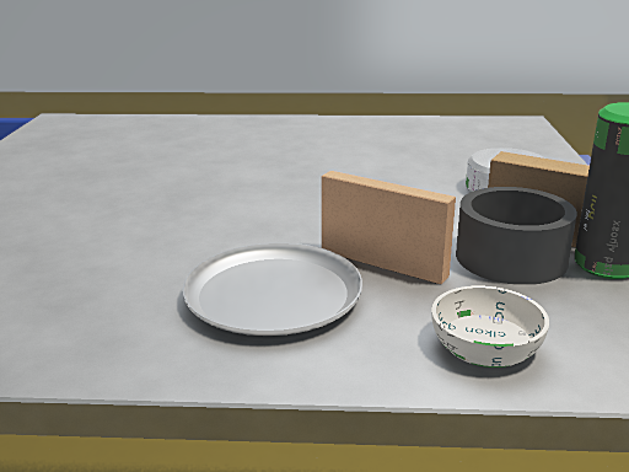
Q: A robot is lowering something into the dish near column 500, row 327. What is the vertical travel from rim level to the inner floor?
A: 19 millimeters.
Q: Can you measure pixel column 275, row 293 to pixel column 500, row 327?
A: 171 millimeters.
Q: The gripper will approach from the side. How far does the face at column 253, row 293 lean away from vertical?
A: 90°.
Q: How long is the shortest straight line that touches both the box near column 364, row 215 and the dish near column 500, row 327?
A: 46 millimeters.
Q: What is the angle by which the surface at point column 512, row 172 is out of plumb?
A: 0°.
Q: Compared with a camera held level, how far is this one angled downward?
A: 25°.
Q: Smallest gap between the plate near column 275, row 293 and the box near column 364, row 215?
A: 17 millimeters.
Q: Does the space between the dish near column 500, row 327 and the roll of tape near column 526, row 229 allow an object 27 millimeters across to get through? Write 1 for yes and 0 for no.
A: 1
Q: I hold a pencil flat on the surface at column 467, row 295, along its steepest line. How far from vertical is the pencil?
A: 9°.
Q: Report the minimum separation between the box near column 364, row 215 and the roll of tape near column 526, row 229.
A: 21 millimeters.
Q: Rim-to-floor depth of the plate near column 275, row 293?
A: 10 millimeters.
